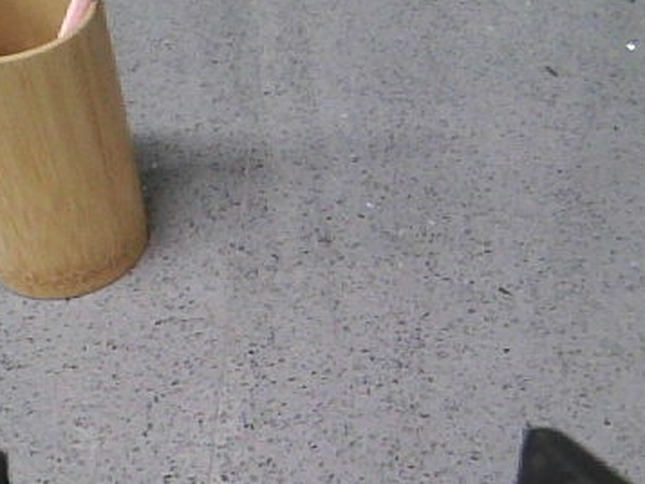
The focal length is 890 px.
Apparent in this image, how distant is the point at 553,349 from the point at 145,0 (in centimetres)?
35.4

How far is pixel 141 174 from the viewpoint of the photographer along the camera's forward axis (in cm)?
45.9

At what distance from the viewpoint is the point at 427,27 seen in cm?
55.7

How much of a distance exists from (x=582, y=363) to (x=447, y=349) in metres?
0.055

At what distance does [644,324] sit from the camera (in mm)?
393

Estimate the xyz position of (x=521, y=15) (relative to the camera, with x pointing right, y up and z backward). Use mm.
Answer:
(122, 140, -566)

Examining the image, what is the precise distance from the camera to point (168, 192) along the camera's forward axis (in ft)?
1.477

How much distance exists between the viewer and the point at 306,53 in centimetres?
53.8

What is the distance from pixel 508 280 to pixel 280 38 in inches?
8.95

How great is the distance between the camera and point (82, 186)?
35.6cm

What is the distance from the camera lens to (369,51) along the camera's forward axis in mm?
540

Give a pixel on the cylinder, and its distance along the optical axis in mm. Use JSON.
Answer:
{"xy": [29, 123], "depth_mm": 324}

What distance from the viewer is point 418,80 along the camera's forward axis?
1.703 ft

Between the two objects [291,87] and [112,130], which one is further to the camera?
[291,87]

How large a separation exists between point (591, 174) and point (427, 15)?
0.166 metres

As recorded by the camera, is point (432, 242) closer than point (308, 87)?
Yes

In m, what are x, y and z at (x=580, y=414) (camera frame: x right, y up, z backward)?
(0.102, -0.068, -0.360)

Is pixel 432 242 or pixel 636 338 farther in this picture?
pixel 432 242
